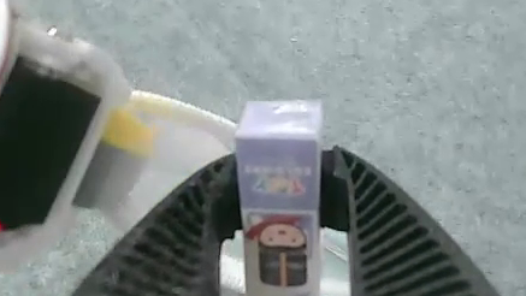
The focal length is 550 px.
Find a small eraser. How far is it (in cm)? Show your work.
Pixel: (282, 184)
Opposite edges: (244, 234), (319, 234)
Span in pixels = 319 - 244 = 75 px
Actual span ~ 1.7 cm
Distance = focal length * actual span / span in pixels = 550 * 1.7 / 75 = 12.5 cm
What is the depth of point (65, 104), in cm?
12.3
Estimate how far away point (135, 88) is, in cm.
39.7
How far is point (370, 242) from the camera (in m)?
0.102
